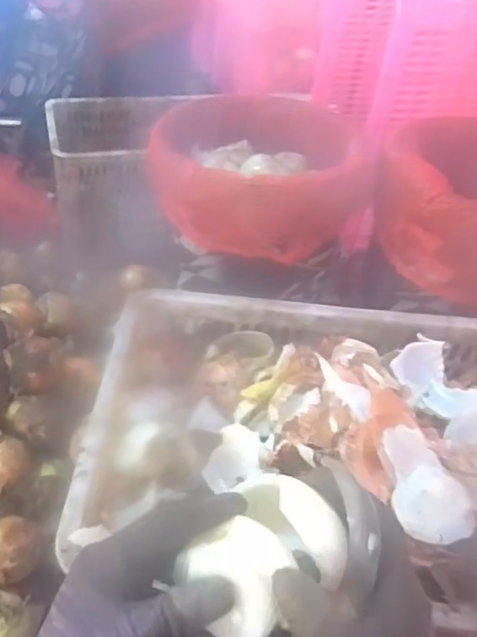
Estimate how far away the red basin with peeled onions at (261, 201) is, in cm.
83.7
